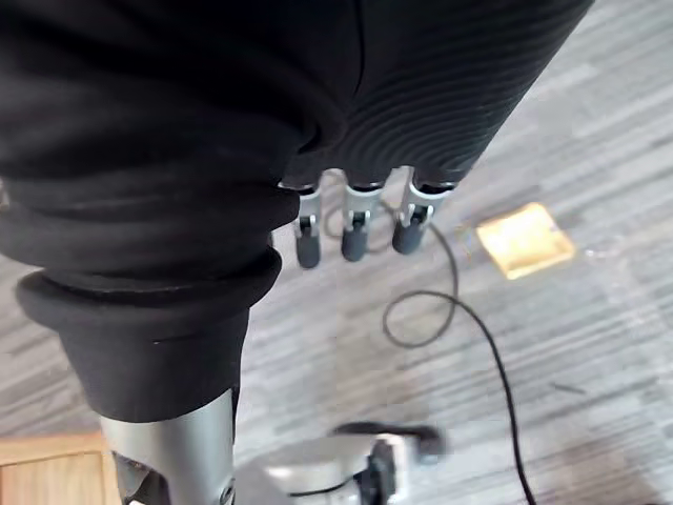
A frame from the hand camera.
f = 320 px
**Question:** Pixel <375, 103> closer than 40 millimetres to the lens?
A: No
B: Yes
**Answer:** A

**Question:** Is pixel <283, 432> less than 350 millimetres out from the lens?
A: No
B: Yes
**Answer:** A

**Question:** Pixel <359, 237> or pixel <265, 251>, which one's closer?
A: pixel <265, 251>
B: pixel <359, 237>
**Answer:** A

**Question:** Camera-to-pixel <250, 244> range?
A: 63 millimetres
B: 33 millimetres
C: 17 millimetres
D: 9 millimetres
**Answer:** A

**Question:** is pixel <210, 371> closer than 50 millimetres to the camera
A: Yes
B: No
**Answer:** B

**Question:** Can you tell how far pixel <461, 97> is from the camera?
A: 504 millimetres
B: 71 millimetres
C: 262 millimetres
D: 136 millimetres
**Answer:** B

